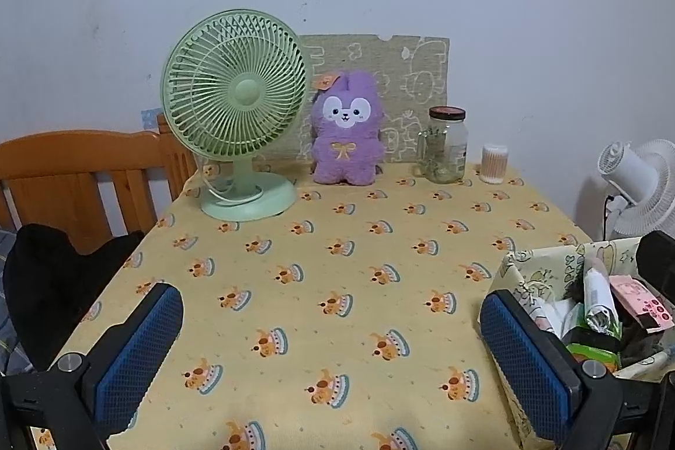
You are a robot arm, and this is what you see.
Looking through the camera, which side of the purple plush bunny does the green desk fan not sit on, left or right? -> Right.
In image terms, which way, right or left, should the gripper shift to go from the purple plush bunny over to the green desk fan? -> Left.
